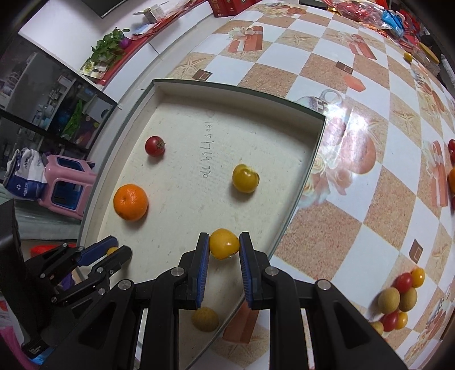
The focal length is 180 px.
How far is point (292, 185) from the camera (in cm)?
14.6
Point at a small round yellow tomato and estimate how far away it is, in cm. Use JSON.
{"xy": [245, 179], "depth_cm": 13.7}
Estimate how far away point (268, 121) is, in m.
0.160
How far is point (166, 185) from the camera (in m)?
0.178
